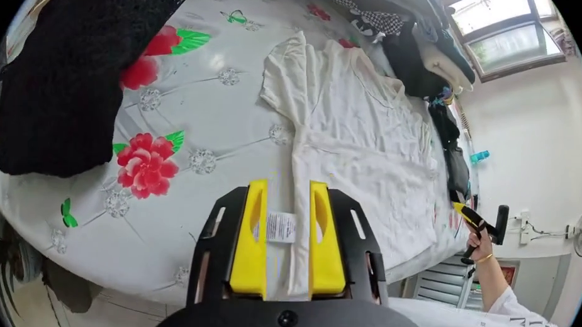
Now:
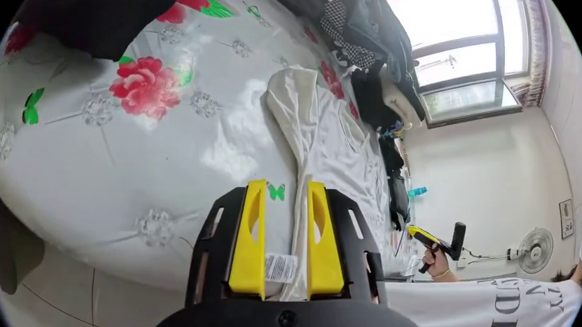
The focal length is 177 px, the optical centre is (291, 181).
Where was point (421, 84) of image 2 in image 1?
[464, 32]
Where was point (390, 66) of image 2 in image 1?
[421, 25]
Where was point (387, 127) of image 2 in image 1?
[435, 96]
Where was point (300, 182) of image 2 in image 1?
hidden
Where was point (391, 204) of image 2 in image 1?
[449, 182]
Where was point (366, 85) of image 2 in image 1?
[401, 50]
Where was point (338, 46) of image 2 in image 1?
[355, 14]
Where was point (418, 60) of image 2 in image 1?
[452, 6]
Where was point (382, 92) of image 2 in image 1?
[421, 55]
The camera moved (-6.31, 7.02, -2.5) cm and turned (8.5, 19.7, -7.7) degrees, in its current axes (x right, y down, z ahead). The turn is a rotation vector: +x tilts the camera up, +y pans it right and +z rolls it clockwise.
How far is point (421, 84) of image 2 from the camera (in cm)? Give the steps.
In image 1: (464, 32)
Lens distortion: too large to triangulate
Depth by eye ≈ 169.5 cm
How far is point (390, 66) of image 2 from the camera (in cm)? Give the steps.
In image 1: (421, 25)
Lens distortion: too large to triangulate
Depth by eye ≈ 50.0 cm
